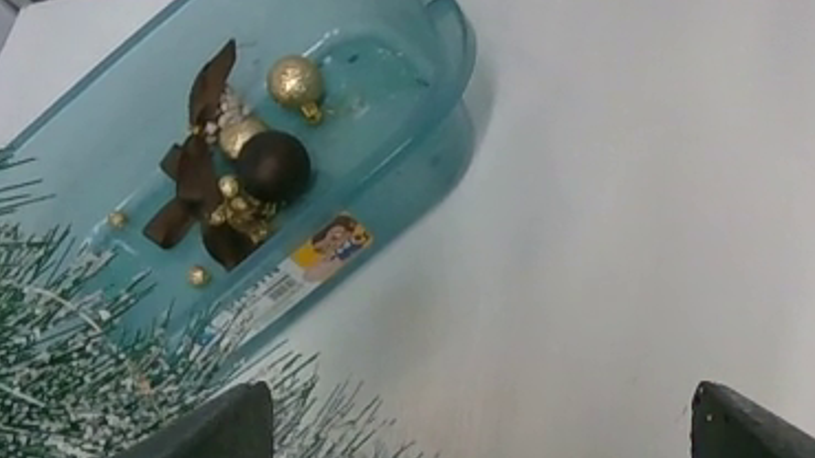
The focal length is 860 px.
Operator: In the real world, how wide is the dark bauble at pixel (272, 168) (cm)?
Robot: About 4.8 centimetres across.
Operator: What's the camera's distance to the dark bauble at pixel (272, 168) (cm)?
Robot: Its depth is about 54.2 centimetres.
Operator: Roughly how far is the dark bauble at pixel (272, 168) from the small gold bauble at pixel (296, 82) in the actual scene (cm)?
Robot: Around 7.6 centimetres, point to point.
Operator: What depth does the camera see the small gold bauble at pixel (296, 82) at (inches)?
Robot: 22.9 inches.
